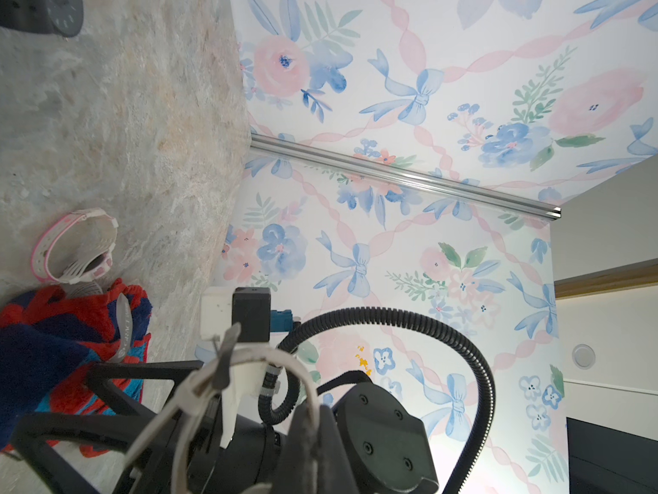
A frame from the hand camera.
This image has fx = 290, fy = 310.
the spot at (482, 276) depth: 83 centimetres
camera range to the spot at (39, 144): 19 centimetres
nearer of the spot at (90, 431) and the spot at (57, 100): the spot at (90, 431)
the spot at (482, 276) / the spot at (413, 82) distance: 52 centimetres
